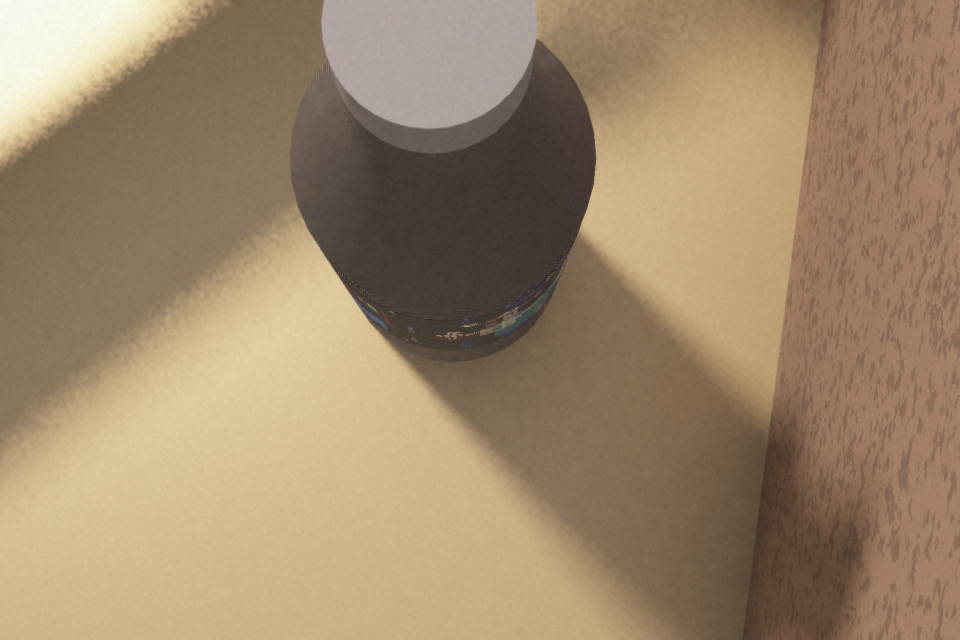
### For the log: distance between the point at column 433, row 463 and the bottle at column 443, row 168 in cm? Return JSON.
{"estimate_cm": 20.6}

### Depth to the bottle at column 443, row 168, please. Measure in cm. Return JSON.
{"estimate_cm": 25.5}

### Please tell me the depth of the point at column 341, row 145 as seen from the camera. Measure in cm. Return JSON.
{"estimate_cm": 28.5}

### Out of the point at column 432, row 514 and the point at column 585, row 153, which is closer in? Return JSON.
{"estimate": "point at column 585, row 153"}

